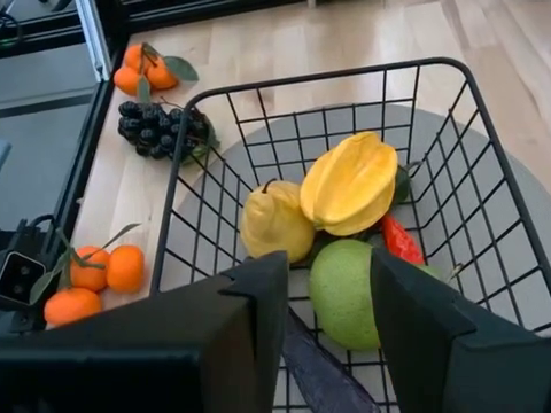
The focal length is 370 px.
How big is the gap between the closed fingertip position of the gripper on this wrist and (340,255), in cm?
15.3

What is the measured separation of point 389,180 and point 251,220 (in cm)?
11.3

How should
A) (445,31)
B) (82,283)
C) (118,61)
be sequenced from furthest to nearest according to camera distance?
(118,61), (445,31), (82,283)

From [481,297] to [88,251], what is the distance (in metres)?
0.353

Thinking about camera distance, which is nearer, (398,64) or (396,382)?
(396,382)

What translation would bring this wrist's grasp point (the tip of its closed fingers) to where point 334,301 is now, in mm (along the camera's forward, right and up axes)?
(138, 24, -46)

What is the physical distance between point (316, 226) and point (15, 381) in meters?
0.271

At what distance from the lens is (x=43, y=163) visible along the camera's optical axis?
1.637m

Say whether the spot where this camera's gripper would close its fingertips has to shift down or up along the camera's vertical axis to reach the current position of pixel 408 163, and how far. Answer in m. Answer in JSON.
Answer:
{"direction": "up", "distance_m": 0.060}

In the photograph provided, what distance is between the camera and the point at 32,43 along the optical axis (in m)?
0.626

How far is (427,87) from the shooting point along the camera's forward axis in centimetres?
41.8

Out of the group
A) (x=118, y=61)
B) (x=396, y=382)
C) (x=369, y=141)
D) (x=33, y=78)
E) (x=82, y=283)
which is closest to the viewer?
(x=396, y=382)

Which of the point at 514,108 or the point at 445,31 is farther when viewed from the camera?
the point at 445,31

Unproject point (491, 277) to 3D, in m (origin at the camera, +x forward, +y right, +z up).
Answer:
(0.298, 0.182, -0.059)

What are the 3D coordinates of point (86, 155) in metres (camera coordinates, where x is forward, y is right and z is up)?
(0.469, -0.235, 0.064)

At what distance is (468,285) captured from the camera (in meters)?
0.299

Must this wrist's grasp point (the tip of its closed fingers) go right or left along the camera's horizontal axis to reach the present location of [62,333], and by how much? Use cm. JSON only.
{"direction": "left", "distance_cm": 4.2}

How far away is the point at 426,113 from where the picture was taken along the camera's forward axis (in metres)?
0.398

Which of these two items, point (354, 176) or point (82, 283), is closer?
point (354, 176)

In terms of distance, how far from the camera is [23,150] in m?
1.709

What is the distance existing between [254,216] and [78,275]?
0.181 meters

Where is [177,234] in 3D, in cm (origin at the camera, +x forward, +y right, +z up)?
(38.5, -10.1, -2.9)

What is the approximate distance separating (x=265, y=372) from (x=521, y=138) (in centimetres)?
40.1

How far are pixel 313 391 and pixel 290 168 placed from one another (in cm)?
22.2

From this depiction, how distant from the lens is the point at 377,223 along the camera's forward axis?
31.9 cm

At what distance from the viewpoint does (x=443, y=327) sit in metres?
0.061

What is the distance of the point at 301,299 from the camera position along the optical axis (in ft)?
1.056
